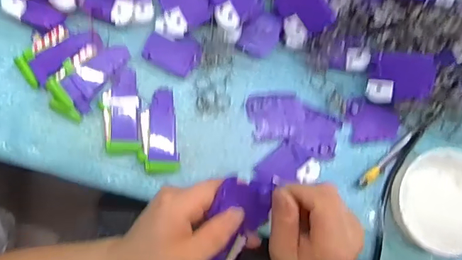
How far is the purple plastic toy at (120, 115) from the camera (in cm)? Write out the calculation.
Edge pixels: (124, 66), (134, 153)
Physical size across the view ≈ 9.4 cm
Size in the image = sqrt((134 - 124)^2 + (153 - 66)^2) = 88 px
Focal length ≈ 420 px
Depth = focal length * physical size / size in the image = 420 * 9.4 / 88 = 44.9 cm
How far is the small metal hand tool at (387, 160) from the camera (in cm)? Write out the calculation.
Edge pixels: (358, 186), (416, 131)
Physical size across the view ≈ 8.9 cm
Size in the image = sqrt((416 - 358)^2 + (186 - 131)^2) = 80 px
Depth = focal length * physical size / size in the image = 420 * 8.9 / 80 = 46.7 cm
